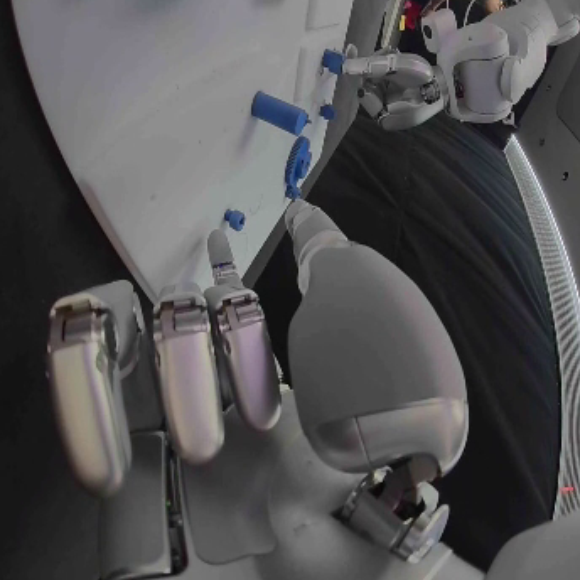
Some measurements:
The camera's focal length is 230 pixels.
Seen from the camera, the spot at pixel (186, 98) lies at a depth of 91 millimeters.
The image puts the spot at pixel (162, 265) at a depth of 127 millimeters.
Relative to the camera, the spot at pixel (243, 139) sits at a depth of 156 millimeters.
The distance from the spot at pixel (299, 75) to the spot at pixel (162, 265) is 194 millimeters.
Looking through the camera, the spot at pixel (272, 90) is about 158 millimeters away.
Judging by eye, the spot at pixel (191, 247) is 151 millimeters from the camera.
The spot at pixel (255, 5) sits 95 millimeters from the camera.
